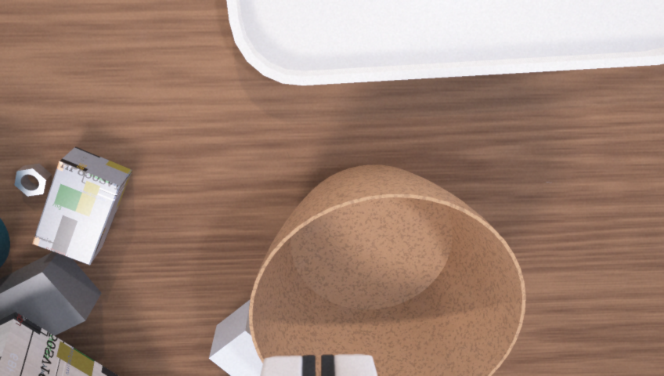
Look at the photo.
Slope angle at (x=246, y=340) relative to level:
0 deg
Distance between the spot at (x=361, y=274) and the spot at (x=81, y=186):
174 mm
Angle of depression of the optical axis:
65 deg
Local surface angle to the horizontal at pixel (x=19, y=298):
0 deg
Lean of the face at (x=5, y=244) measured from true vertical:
2 deg
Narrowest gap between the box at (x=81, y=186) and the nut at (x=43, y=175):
7 mm
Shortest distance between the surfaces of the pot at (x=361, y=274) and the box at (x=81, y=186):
90 mm
